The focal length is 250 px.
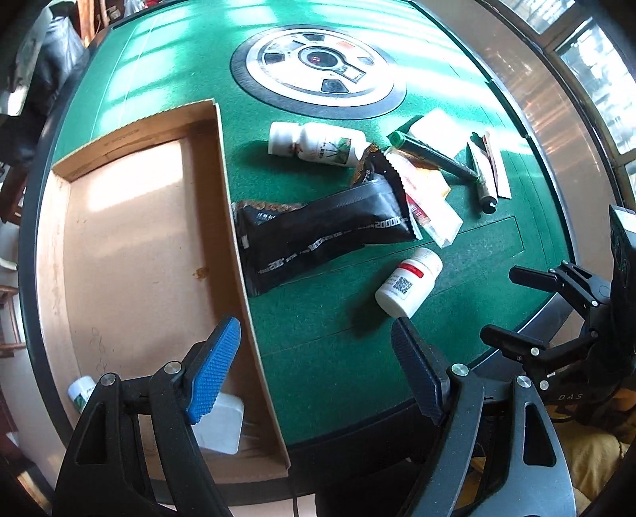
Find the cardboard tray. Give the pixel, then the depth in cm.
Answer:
(131,247), 15.6 cm

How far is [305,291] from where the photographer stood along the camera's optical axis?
0.586 ft

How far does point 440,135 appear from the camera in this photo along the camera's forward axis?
227 mm

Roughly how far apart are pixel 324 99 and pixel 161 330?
0.258 meters

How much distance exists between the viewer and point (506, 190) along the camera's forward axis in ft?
0.773

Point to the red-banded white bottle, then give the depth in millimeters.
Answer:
(410, 282), 168 millimeters

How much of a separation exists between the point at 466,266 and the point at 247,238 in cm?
19.8

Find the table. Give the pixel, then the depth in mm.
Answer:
[326,358], 172 mm

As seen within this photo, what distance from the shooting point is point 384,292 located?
0.171 metres

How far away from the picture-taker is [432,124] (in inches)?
9.03

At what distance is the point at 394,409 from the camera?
17.3 cm

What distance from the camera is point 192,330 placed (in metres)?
0.157

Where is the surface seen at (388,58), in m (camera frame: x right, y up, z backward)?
(0.103, 0.289, -0.249)

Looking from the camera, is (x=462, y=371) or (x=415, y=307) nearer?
(x=462, y=371)

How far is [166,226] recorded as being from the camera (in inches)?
6.47

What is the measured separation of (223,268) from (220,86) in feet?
0.645

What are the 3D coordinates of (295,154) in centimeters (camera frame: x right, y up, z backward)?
(-1.7, 8.7, -18.7)

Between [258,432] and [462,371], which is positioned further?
[258,432]

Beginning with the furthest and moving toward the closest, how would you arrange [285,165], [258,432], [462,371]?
[285,165] > [258,432] > [462,371]

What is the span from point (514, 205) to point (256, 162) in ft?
1.023
